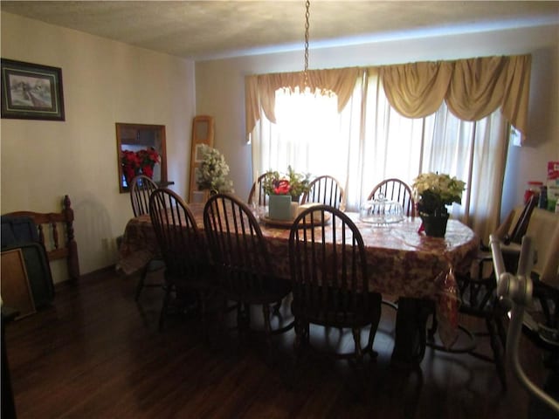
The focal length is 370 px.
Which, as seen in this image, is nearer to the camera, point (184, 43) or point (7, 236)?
point (7, 236)

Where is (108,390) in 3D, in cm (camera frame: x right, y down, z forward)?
(-93, 99, 201)

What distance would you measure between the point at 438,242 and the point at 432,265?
262mm

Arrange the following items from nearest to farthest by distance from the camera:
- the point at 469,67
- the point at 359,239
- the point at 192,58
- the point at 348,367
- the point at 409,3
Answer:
1. the point at 359,239
2. the point at 348,367
3. the point at 409,3
4. the point at 469,67
5. the point at 192,58

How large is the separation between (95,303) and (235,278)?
1.58 metres

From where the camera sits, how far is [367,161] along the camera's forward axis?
3887 mm

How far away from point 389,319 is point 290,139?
224 cm

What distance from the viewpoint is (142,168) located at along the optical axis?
4.07 m

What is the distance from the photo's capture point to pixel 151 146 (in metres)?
4.27

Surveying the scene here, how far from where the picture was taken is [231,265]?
2256mm

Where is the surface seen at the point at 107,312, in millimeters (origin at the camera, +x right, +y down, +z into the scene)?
(-1373, 828, 2936)

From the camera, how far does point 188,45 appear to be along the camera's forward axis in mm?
3922

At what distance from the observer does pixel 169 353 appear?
7.76 feet

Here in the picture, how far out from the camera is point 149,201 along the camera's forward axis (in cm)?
241

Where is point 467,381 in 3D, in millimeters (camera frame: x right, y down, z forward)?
(1077, 987, 2100)

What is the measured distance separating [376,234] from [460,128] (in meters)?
1.92

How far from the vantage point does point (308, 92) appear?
8.18 feet

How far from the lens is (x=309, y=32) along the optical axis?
3.42 meters

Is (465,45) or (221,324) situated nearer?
(221,324)

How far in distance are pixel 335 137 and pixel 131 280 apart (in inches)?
102

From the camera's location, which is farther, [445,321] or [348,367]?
[348,367]

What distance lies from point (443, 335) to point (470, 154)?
2200 millimetres

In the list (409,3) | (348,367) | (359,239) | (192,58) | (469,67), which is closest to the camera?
(359,239)
